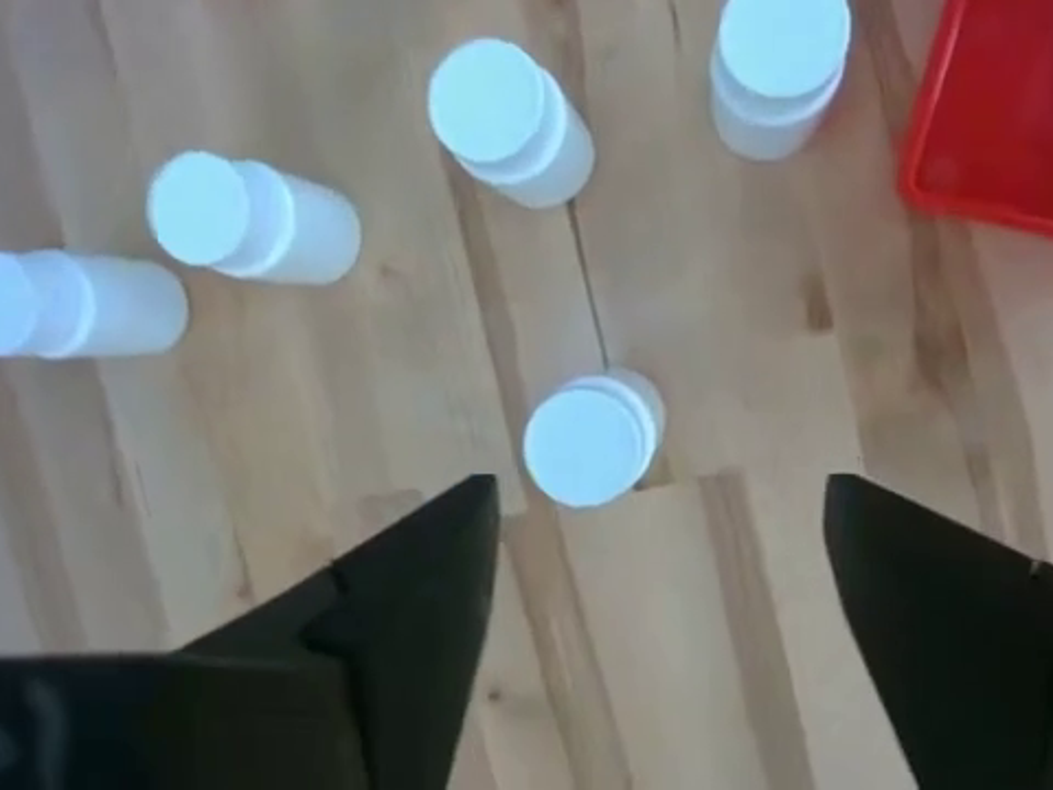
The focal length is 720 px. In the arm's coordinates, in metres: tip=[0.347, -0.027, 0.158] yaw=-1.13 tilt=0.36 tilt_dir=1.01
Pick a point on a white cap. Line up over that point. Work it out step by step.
White cap: at (782, 36)
Where the gripper would land: (725, 412)
Gap right in the image ≈ 0.018 m
Gap up in the image ≈ 0.110 m
Image right, in the arm's axes = (cos(yaw), sin(yaw)) = (cos(-1.13), sin(-1.13)) = (0.427, -0.904)
Image up, in the arm's axes = (-sin(yaw), cos(yaw)) = (0.904, 0.427)
Move = gap right × image right + gap up × image up = 0.018 × (0.427, -0.904) + 0.110 × (0.904, 0.427) = (0.107, 0.031) m
New position = tip + move = (0.347, -0.027) + (0.107, 0.031) = (0.454, 0.004) m
Length of the move = √(0.107² + 0.031²) = 0.111 m
Lined up before the move (within 0.02 m)? 0.111 ≥ 0.02, so no
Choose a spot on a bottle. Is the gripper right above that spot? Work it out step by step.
Bottle: at (505, 119)
Where the gripper would land: (725, 412)
Gap right in the image ≈ -0.061 m
Gap up in the image ≈ 0.091 m
Image right, in the arm's axes = (cos(yaw), sin(yaw)) = (cos(-1.13), sin(-1.13)) = (0.427, -0.904)
Image up, in the arm's axes = (-sin(yaw), cos(yaw)) = (0.904, 0.427)
Move = gap right × image right + gap up × image up = -0.061 × (0.427, -0.904) + 0.091 × (0.904, 0.427) = (0.056, 0.094) m
New position = tip + move = (0.347, -0.027) + (0.056, 0.094) = (0.403, 0.067) m
Length of the move = √(0.056² + 0.094²) = 0.109 m
Lined up (within 0.02 m)? 0.109 ≥ 0.02, so no
